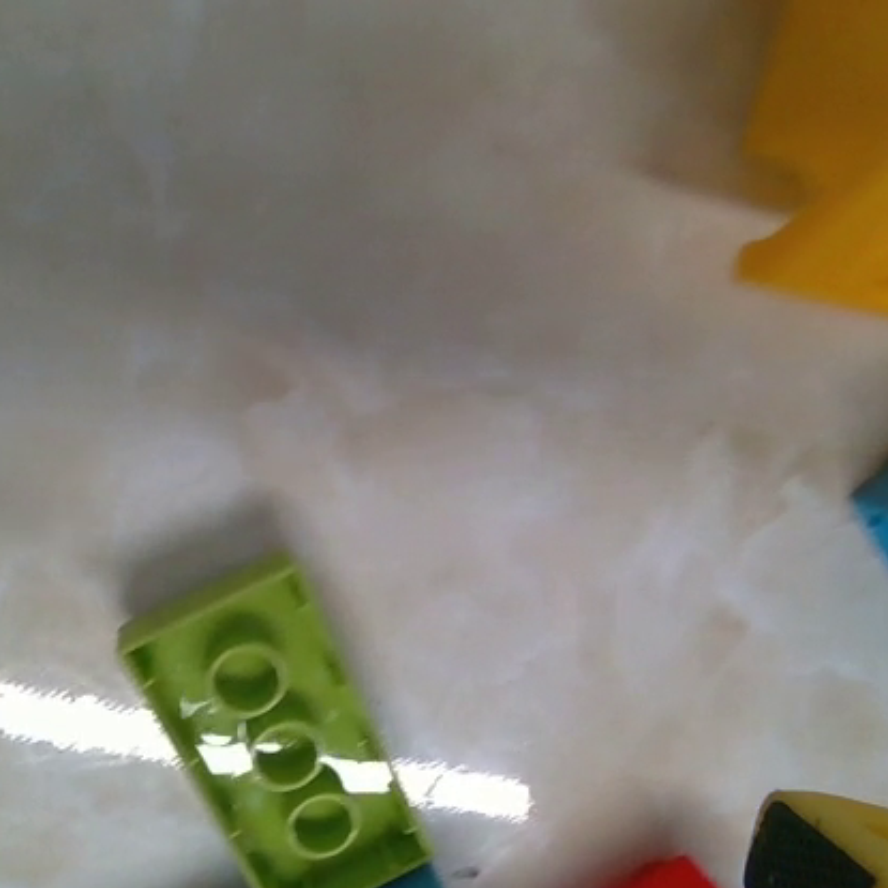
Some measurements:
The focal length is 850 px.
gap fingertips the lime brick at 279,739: 5 centimetres
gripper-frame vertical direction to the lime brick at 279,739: down
